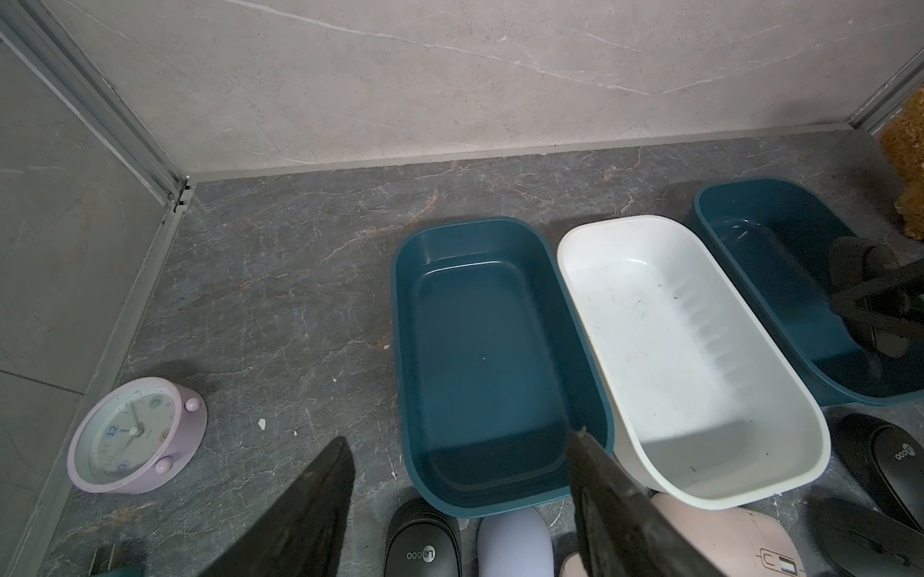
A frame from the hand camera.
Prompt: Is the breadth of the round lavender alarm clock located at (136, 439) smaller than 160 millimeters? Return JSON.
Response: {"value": true}

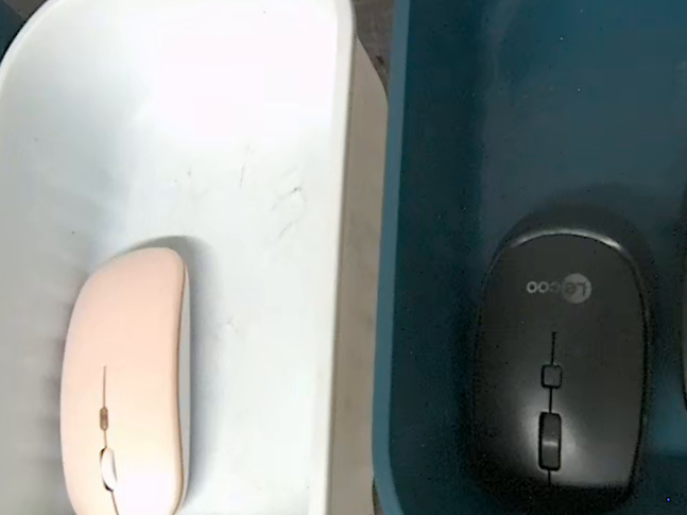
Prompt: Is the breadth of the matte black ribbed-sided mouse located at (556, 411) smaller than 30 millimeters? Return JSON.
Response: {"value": false}

